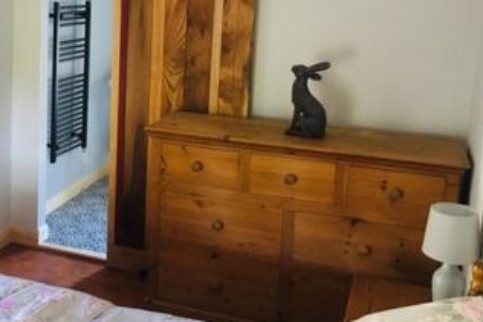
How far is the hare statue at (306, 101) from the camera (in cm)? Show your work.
Endpoints: (317, 63), (311, 138)
True size ≈ 36.4 cm
Apparent size = √((317 − 311)² + (138 − 63)²) = 75 px
Focal length ≈ 690 px
Distance from the camera = focal length × true size / apparent size = 690 × 36.4 / 75 = 334.9 cm
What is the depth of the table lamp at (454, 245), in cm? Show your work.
Endpoints: (449, 201), (449, 298)
True size ≈ 32.3 cm
Apparent size = 298 − 201 = 97 px
Distance from the camera = focal length × true size / apparent size = 690 × 32.3 / 97 = 229.8 cm
